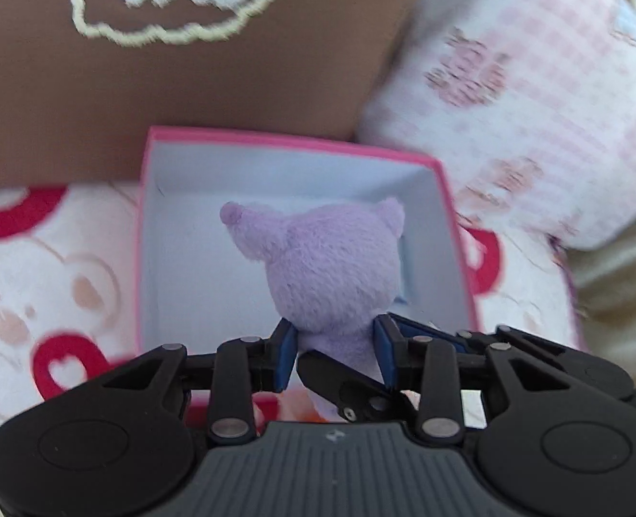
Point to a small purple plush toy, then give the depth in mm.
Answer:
[324, 271], 140 mm

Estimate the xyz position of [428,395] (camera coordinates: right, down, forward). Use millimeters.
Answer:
(23, 30, 71)

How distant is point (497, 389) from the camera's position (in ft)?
0.247

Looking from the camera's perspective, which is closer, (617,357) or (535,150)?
(535,150)

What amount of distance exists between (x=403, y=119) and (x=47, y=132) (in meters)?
0.343

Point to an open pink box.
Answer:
(151, 213)

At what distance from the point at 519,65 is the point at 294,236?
0.285m

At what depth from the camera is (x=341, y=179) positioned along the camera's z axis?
1.216 feet

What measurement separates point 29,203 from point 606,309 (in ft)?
3.800

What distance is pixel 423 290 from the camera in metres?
0.382

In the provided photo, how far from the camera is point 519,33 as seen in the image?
0.233 metres

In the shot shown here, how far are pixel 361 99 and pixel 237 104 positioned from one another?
0.375 feet

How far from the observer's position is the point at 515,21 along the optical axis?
0.224 m

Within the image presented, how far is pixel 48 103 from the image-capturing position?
0.211m

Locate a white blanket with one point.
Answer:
[17,290]

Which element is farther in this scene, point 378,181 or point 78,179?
point 378,181

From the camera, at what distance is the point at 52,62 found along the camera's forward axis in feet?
0.613

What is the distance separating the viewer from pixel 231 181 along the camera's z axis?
345 millimetres

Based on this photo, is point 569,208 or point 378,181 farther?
point 569,208

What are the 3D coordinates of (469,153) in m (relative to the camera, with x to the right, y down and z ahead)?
(0.167, -0.115, 0.359)
